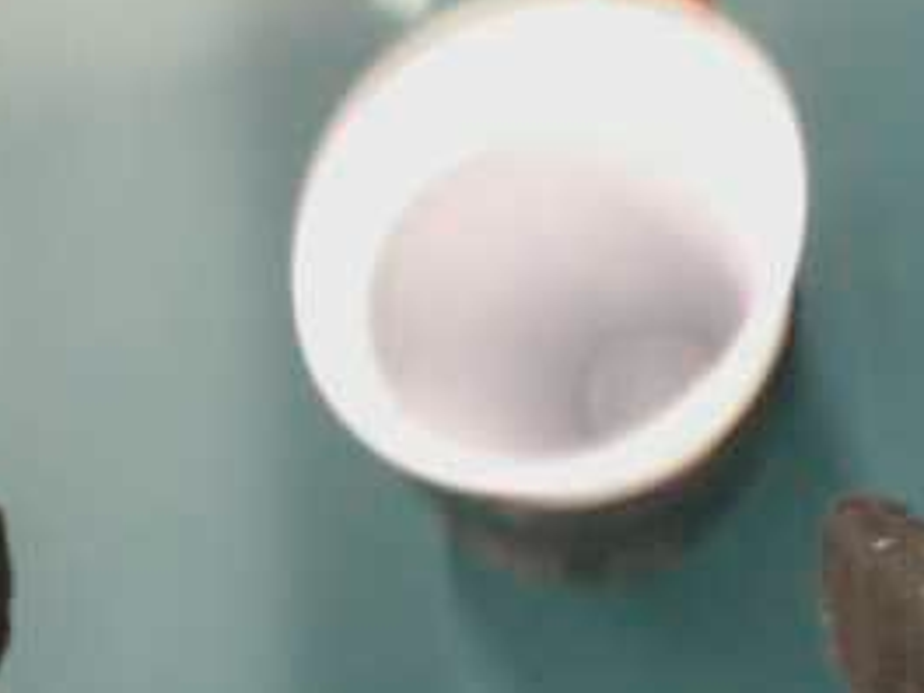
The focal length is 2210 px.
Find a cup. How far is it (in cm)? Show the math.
Position in the image: (554, 197)
Edge pixels: (292, 271), (796, 271)
Size in the image = 796 - 292 = 504 px
Actual size ~ 8.2 cm
Depth = focal length * actual size / size in the image = 2210 * 8.2 / 504 = 36.0 cm
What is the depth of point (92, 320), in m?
0.446
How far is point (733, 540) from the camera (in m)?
0.424
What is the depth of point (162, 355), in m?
0.442
